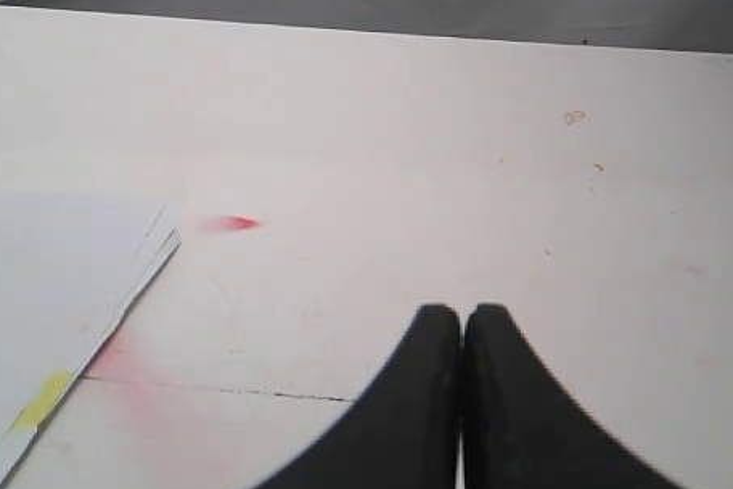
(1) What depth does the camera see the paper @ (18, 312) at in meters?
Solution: 0.372 metres from the camera.
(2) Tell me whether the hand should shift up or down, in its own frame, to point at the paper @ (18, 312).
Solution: You'd move down.
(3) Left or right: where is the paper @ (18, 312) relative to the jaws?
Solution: It's left for the paper @ (18, 312).
